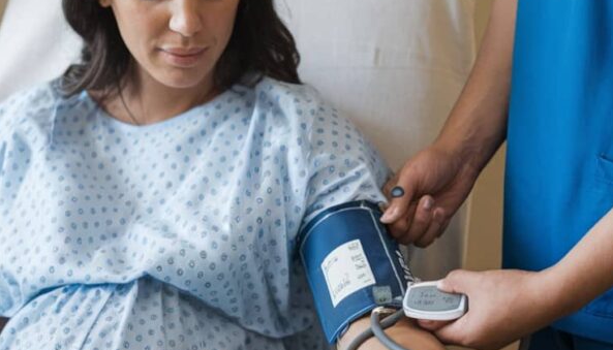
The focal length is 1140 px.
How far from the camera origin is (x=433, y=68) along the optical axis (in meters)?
1.71

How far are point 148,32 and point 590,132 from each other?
561 millimetres

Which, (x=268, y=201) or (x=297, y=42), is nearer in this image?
(x=268, y=201)

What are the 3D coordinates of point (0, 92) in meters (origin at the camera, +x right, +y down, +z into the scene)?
(-0.48, -0.13, 1.79)

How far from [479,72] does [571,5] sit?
25 centimetres

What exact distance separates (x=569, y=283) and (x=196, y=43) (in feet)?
1.85

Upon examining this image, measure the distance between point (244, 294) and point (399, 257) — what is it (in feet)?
0.72

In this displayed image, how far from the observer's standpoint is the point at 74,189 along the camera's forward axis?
1506mm

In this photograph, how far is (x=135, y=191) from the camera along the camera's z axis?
1.54 metres

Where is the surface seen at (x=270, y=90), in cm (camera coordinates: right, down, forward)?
(-5, -12, 158)

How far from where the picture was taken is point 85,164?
5.11 ft

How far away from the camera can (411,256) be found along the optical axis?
1660mm

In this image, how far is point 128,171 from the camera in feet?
5.11

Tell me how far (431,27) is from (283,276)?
484mm

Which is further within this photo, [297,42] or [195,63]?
[297,42]

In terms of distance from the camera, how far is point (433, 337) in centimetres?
128

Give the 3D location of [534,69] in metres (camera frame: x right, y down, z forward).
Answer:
(0.28, -0.13, 1.39)

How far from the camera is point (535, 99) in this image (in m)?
1.39

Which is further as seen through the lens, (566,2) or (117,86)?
(117,86)

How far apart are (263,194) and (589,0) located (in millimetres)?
465

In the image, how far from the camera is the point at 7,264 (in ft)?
4.89
